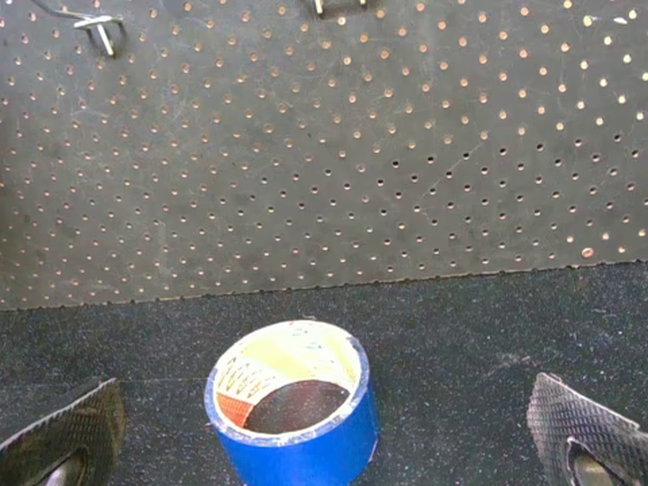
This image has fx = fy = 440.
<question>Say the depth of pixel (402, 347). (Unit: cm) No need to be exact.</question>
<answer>The estimated depth of pixel (402, 347) from the camera is 31 centimetres.</answer>
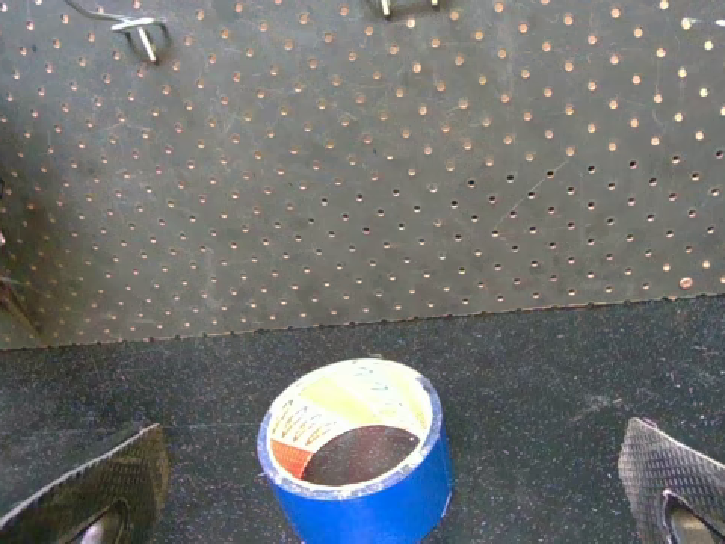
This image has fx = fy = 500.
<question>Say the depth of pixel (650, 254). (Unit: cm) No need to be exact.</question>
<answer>The estimated depth of pixel (650, 254) from the camera is 33 centimetres.</answer>
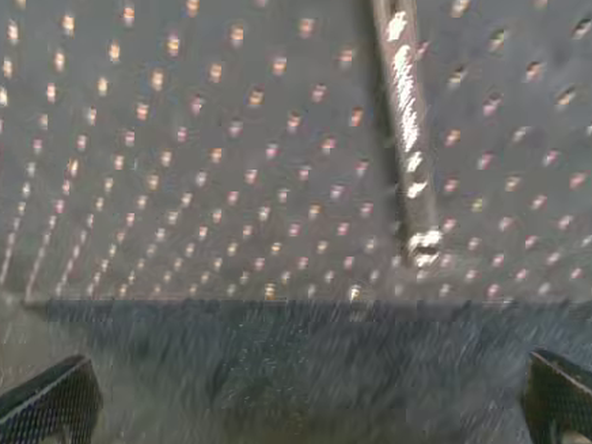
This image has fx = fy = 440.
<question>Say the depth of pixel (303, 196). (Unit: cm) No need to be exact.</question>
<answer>The estimated depth of pixel (303, 196) from the camera is 22 centimetres.</answer>
